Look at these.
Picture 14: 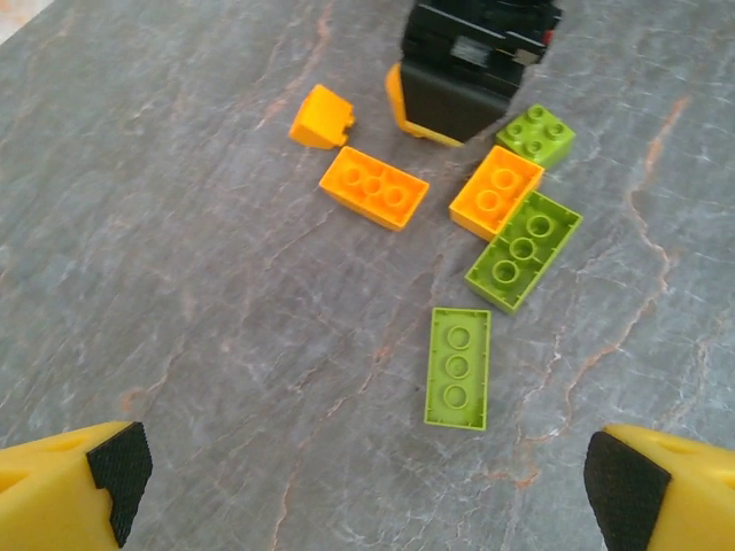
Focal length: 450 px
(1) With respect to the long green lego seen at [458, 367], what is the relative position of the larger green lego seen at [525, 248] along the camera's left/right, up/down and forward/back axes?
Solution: right: 1.5 inches, up: 2.6 inches, forward: 0.2 inches
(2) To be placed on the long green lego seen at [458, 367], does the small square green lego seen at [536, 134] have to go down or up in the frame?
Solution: down
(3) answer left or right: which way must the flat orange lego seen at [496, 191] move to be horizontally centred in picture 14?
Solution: left
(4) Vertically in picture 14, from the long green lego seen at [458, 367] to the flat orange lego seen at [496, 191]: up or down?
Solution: up
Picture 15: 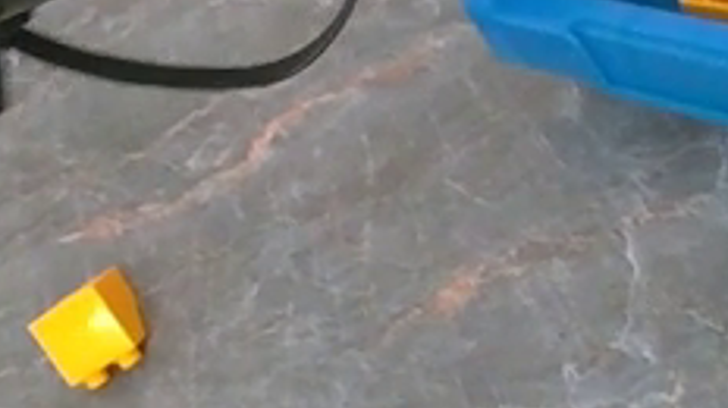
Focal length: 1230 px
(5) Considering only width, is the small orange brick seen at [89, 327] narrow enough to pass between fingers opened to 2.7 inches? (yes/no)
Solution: yes
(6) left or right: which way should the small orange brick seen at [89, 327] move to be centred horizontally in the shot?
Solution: right
